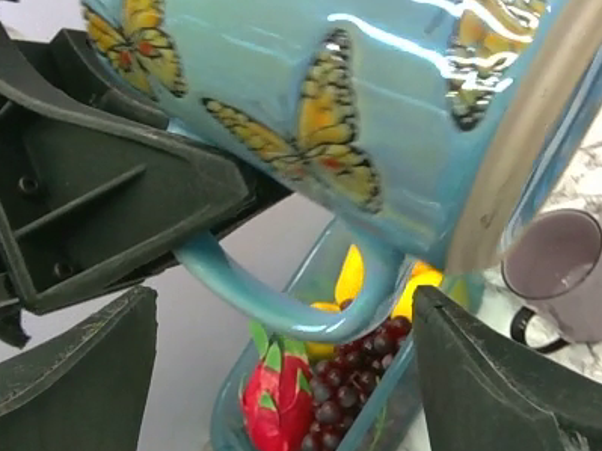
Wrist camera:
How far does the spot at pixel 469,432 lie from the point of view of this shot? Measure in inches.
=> 3.8in.
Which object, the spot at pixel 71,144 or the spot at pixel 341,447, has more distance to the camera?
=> The spot at pixel 341,447.
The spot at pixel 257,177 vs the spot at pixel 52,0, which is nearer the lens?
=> The spot at pixel 257,177.
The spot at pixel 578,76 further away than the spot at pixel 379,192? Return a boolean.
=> False
